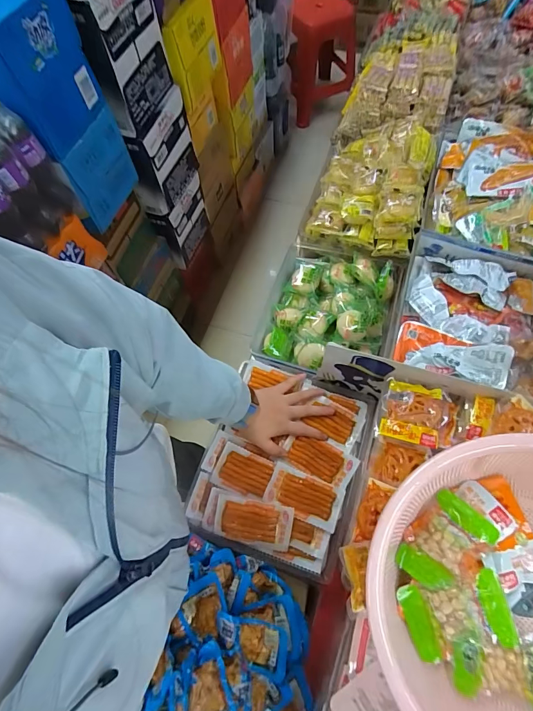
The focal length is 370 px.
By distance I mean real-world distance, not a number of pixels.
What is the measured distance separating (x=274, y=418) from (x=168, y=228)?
2.859 feet

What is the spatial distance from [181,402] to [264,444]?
0.192 m

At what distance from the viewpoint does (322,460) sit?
0.617 m

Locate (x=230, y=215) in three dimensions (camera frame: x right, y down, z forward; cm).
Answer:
(-15.5, -60.6, 162.0)

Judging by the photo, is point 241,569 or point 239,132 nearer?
point 241,569

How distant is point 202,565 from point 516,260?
75.4cm

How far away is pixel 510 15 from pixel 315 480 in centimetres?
138.0

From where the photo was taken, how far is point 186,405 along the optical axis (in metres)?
0.493

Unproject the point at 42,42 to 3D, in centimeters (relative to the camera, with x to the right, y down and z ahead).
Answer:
(-41.3, -57.9, 69.2)

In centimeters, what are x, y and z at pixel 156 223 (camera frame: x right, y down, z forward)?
(-35.3, -42.3, 119.9)

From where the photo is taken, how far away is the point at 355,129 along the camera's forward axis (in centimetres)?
90.0

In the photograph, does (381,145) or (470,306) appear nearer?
(470,306)

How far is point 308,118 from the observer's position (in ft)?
8.033

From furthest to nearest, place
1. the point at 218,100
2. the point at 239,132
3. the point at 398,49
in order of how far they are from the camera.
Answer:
the point at 239,132 > the point at 218,100 > the point at 398,49

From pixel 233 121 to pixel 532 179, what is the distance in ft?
3.649

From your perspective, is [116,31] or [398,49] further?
[398,49]

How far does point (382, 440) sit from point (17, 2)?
94.2 cm

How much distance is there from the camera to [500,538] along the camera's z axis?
1.429ft

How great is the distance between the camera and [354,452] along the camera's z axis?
635mm

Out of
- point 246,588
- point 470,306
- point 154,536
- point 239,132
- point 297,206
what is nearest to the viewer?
point 154,536

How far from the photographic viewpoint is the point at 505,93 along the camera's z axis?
0.869 m

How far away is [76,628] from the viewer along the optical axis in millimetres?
215

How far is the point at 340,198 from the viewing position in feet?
2.604
